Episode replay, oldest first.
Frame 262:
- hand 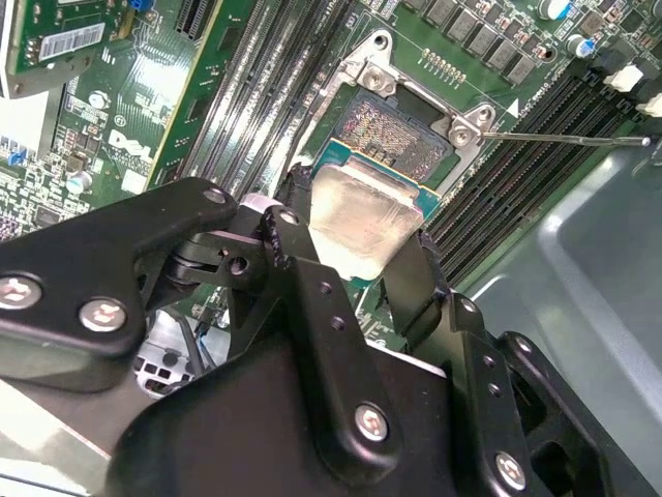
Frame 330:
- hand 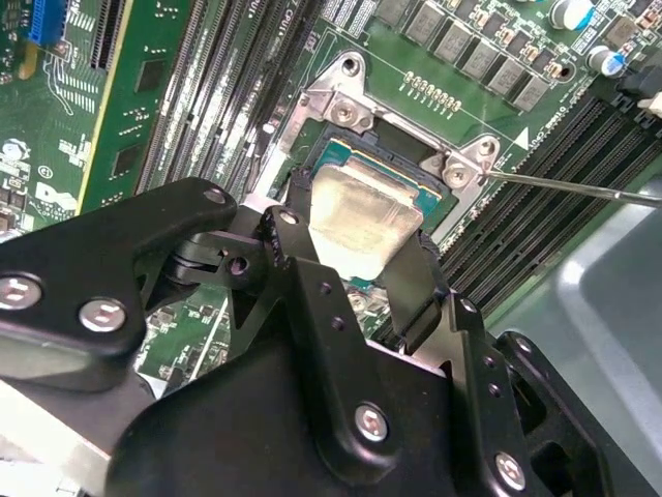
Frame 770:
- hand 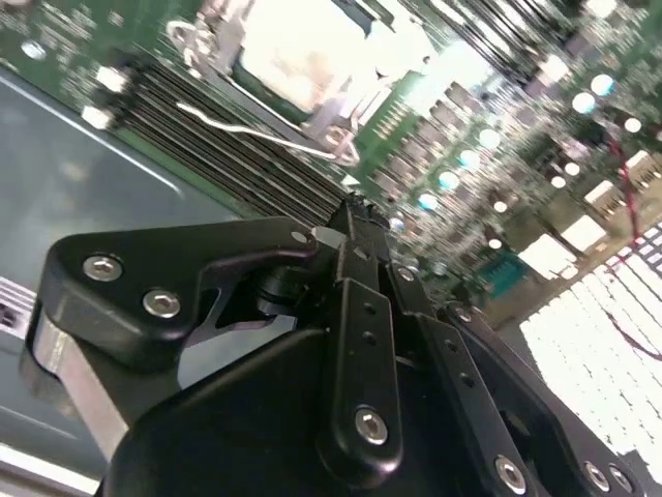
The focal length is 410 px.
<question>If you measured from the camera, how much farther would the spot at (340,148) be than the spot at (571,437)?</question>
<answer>Roughly 0.116 metres farther from the camera.</answer>
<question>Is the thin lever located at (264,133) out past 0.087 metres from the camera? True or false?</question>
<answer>true</answer>
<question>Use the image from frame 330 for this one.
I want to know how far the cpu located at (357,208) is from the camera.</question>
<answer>Close to 0.144 metres.</answer>
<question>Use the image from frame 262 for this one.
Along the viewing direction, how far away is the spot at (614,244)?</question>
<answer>The depth is 0.173 metres.</answer>
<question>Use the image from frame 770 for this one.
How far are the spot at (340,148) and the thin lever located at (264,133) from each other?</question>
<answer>Somewhere around 0.037 metres.</answer>
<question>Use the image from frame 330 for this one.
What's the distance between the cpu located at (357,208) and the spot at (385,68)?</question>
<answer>It's about 0.046 metres.</answer>
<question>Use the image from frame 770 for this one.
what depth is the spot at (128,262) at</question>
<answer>The camera is 0.074 metres from the spot at (128,262).</answer>
